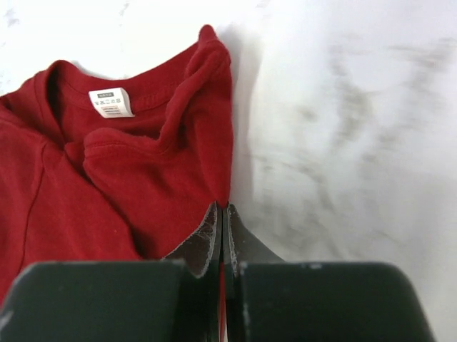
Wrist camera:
Is the collar at (143, 92) less than 2 in from the gripper's fingertips? Write 1 for yes and 0 for no.

0

